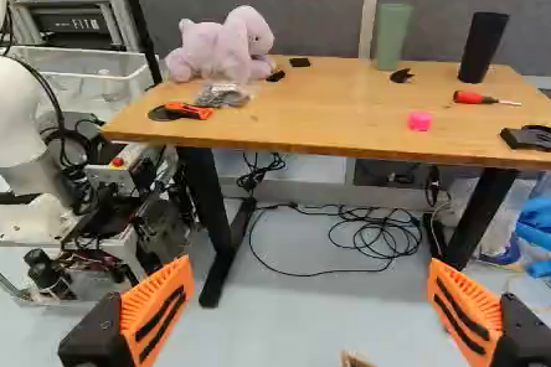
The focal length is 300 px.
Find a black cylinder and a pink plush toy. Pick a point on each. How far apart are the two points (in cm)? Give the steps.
Black cylinder: pixel (487, 30), depth ≈ 77.7 cm
Pink plush toy: pixel (227, 50), depth ≈ 75.5 cm
Difference in the image plane ≈ 68.2 cm
Depth difference = 77.7 - 75.5 = 2.2 cm
Straight-line distance = sqrt(difference in the image plane^2 + depth difference^2) = sqrt(68.2^2 + 2.2^2) = 68.2 cm
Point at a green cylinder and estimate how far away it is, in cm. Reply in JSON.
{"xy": [392, 15], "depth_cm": 87.2}
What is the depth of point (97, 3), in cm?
255.6
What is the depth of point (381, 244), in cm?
131.1
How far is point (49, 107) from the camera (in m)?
0.727
